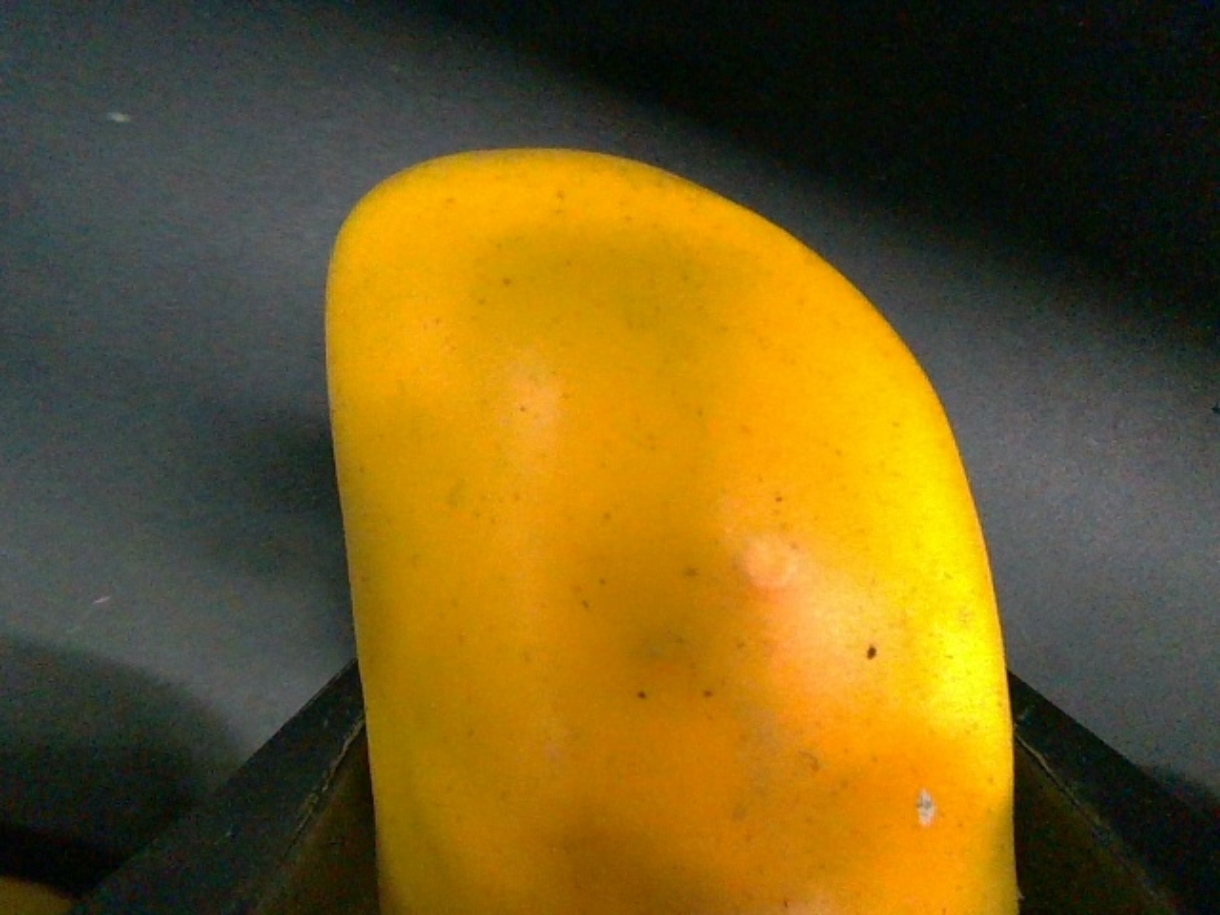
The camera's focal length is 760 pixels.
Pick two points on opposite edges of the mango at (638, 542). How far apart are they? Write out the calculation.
Real span ≈ 6.0 cm
Edge pixels: (348, 569), (977, 512)
Span in the image = sqrt((977 - 348)^2 + (569 - 512)^2) = 632 px
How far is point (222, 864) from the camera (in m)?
0.068
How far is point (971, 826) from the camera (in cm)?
6.6
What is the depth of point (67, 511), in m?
0.118
